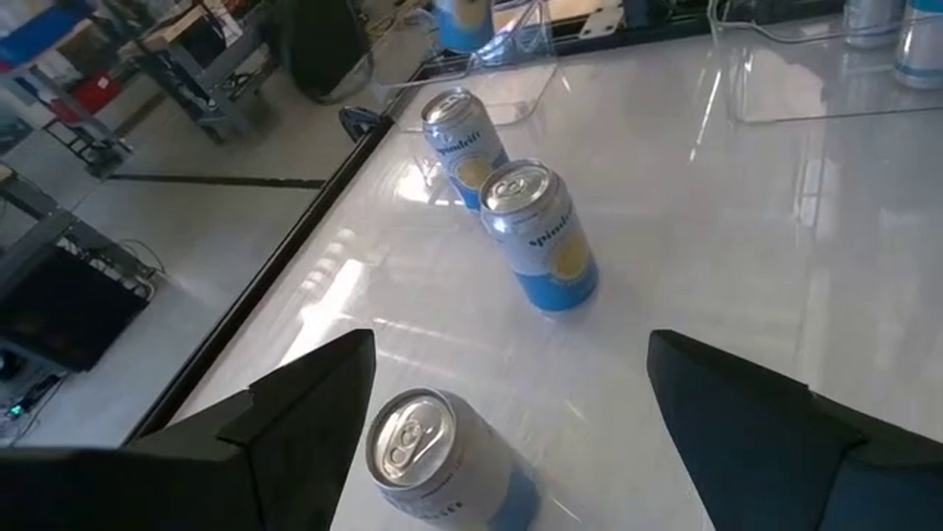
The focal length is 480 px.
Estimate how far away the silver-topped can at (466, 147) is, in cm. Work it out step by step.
Actual span ≈ 6.2 cm
Edges: (441, 162), (496, 130)
Span in the image = sqrt((496 - 441)^2 + (162 - 130)^2) = 64 px
Depth = focal length * actual span / span in the image = 480 * 6.2 / 64 = 46.5 cm
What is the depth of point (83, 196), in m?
3.816
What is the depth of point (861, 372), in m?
0.289
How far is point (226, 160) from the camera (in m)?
3.369
